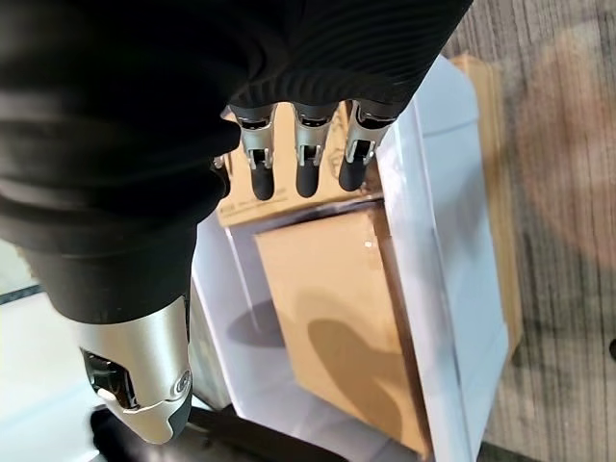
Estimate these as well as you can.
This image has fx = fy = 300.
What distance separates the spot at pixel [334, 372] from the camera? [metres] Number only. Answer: 0.447
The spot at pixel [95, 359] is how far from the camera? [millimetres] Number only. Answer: 74
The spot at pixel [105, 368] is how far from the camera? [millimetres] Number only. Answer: 75
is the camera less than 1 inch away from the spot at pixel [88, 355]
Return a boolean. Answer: False
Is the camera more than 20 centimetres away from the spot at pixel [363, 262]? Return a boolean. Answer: True
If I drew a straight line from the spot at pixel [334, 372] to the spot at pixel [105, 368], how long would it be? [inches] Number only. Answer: 16.4
